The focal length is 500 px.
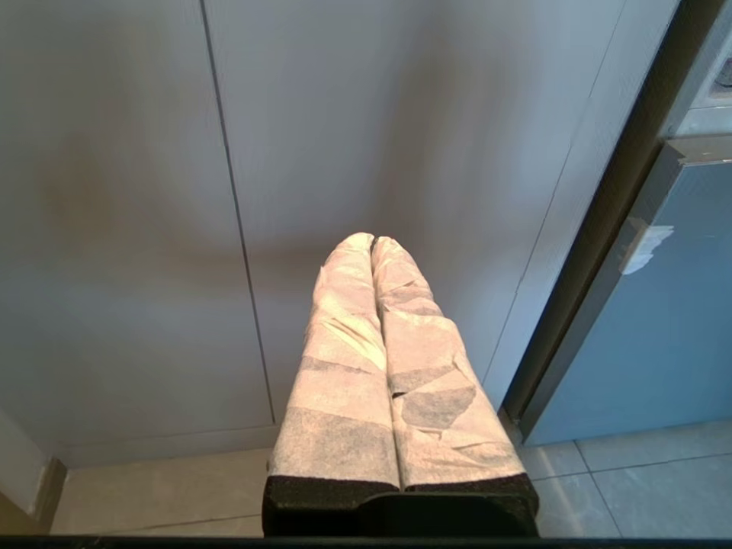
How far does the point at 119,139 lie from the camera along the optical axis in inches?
22.07

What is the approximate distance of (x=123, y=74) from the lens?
1.679 ft

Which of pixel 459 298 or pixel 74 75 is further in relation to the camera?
pixel 459 298

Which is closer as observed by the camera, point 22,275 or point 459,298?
point 22,275

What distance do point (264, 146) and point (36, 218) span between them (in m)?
0.310

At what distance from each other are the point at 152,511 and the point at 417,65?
1.056 m

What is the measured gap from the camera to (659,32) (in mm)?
605

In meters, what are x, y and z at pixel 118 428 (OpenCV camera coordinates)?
(-0.524, 0.325, 1.011)

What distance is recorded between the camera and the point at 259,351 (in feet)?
2.971

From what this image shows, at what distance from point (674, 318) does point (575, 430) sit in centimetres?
40.1

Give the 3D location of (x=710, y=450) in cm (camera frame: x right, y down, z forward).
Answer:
(81.9, 42.2, 127.0)

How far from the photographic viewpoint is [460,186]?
715 mm

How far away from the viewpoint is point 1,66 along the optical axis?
18.90 inches

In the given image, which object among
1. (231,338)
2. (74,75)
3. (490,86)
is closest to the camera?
(74,75)

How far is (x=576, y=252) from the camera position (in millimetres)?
895

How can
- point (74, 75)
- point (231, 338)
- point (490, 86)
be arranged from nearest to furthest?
point (74, 75) → point (490, 86) → point (231, 338)

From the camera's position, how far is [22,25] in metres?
0.460

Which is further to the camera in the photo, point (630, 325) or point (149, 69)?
point (630, 325)

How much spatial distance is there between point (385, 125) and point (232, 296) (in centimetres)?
36.3

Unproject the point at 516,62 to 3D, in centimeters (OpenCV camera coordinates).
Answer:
(17.0, -24.5, 59.6)

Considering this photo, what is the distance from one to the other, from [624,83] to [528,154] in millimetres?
133

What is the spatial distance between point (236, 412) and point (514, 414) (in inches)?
25.76

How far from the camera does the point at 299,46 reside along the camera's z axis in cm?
53.3
